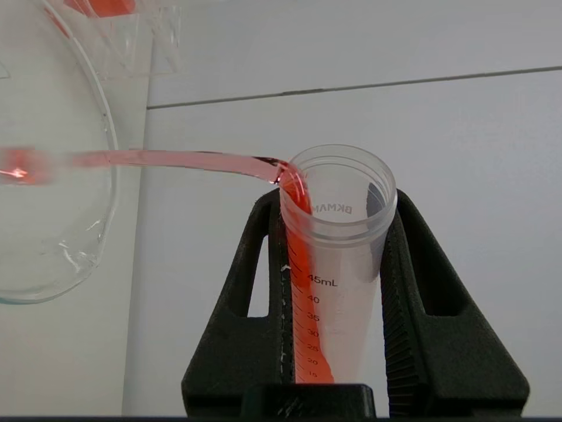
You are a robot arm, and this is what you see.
Q: camera to the surface at 177,323 distance pls
(in millimetres) Roughly is fine.
A: 347
Q: How far off is the surface at 202,392 from the surface at 24,282? (in millimetres) Roughly is fine.
A: 186
Q: How far is the surface at 24,282 from me, looking through this camera? (in millimetres) Roughly is fine.
A: 227
Q: How far is the surface at 151,151 from me, looking through this camera? (in millimetres) Roughly is fine.
A: 394
Q: camera to the surface at 3,317 distance pls
(in millimetres) Roughly is fine.
A: 210
Q: Need to know the nearer one: the surface at 514,241 or the surface at 202,392.
A: surface at 202,392
Q: Estimate the distance from the camera to the surface at 177,184. (in millimetres) Roughly is fine.
A: 393
